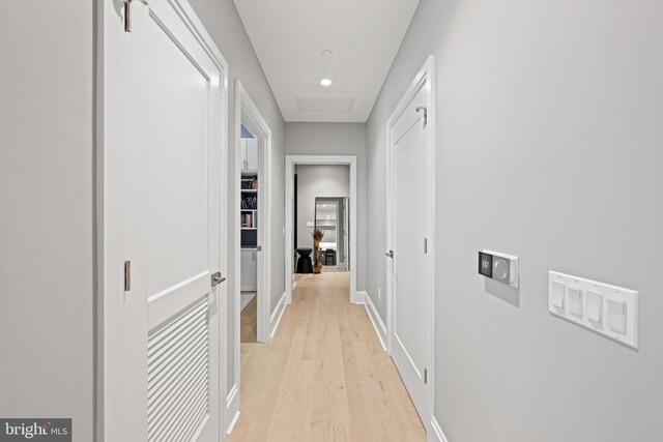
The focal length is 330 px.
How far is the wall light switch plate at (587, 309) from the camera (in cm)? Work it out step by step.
Opposite edges: (547, 298), (638, 320)
Real size ≈ 19.9 cm
Size in the image = √((638 - 547)² + (320 - 298)²) = 94 px
Distance = focal length × real size / size in the image = 330 × 19.9 / 94 = 69.9 cm
